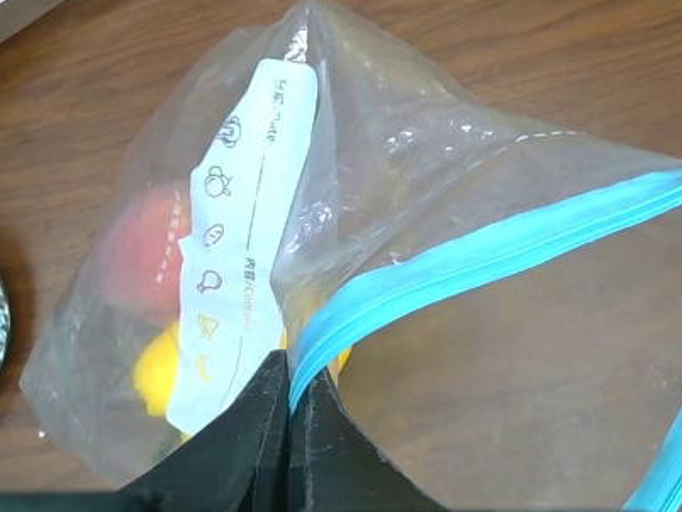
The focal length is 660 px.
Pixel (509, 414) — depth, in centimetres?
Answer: 34.1cm
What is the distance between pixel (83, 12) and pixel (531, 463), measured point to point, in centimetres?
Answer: 34.3cm
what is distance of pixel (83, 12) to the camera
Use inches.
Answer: 14.4in
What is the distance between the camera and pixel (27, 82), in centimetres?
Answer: 36.2cm
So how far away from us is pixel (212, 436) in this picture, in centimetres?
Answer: 9.7cm
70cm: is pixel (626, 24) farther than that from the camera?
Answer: No
